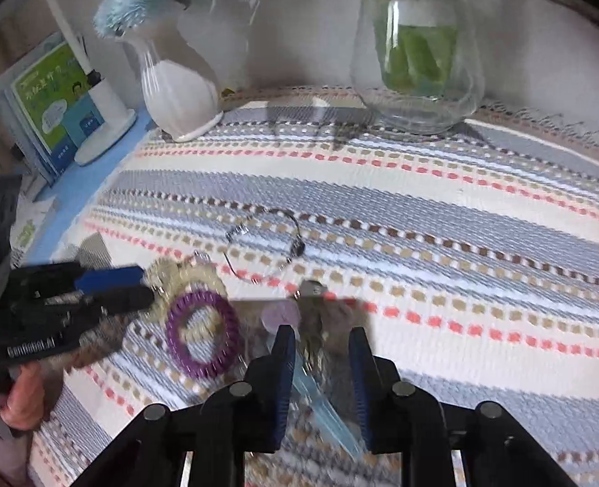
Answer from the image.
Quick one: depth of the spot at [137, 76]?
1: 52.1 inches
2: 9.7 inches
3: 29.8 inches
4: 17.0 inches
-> 4: 17.0 inches
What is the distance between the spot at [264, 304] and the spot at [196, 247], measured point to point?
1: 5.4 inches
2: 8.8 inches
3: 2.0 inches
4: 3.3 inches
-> 4: 3.3 inches
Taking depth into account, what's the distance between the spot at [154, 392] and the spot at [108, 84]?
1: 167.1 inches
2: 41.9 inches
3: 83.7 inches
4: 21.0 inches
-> 4: 21.0 inches
